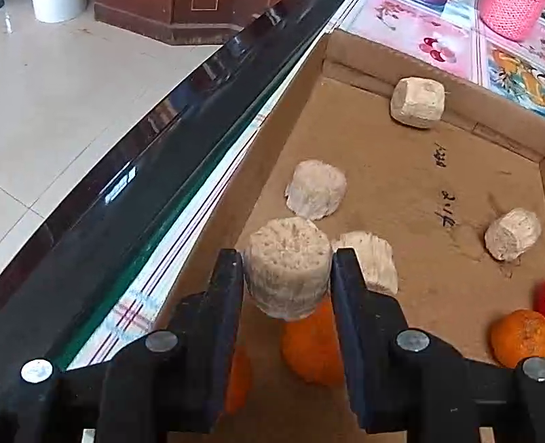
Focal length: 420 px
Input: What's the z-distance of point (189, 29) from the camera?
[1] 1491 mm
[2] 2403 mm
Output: 1
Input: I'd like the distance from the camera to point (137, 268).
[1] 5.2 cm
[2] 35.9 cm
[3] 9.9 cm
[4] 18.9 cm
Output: 4
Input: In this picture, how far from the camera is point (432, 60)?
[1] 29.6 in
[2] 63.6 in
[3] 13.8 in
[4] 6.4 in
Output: 3
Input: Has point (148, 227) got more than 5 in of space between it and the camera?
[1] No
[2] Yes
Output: 2
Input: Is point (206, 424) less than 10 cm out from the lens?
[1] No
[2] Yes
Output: 2
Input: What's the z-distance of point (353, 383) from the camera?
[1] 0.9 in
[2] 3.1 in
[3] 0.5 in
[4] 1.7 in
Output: 2
